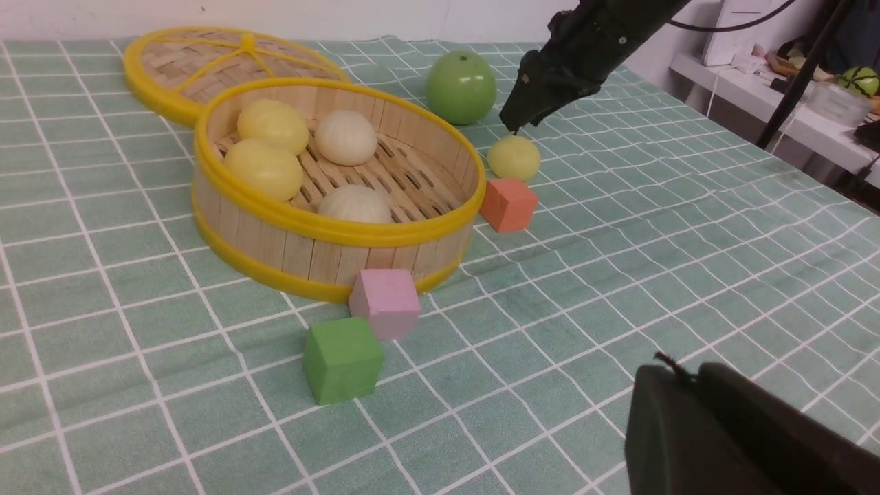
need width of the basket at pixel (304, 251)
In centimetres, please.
19.7 centimetres
